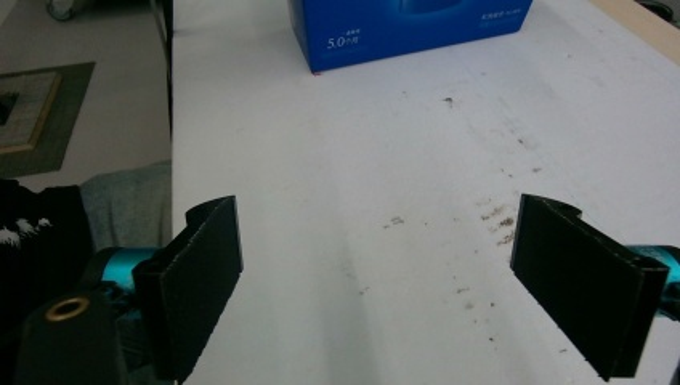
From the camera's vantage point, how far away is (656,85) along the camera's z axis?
344 mm

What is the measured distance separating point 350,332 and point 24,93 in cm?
181.9

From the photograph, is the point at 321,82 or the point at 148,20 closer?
the point at 321,82

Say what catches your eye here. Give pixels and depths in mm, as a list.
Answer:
- carton (401,28): 354 mm

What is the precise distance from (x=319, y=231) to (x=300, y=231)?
0.014 metres

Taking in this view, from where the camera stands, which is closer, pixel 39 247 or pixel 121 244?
pixel 39 247

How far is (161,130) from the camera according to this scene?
1303 mm

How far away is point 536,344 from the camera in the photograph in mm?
213

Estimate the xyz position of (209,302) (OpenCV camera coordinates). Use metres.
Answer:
(-0.030, 0.026, 0.081)

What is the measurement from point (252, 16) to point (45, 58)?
173.9 cm

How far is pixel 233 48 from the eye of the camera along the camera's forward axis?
1.301 feet

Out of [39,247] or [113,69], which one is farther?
[113,69]

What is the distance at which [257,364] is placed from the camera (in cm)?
21.1

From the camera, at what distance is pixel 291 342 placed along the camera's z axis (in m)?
0.218

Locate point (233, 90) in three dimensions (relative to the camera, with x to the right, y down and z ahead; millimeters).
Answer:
(-108, -104, 355)

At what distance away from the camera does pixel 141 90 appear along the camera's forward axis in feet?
4.720

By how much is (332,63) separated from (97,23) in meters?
1.989

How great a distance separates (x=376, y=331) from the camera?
22.0 centimetres
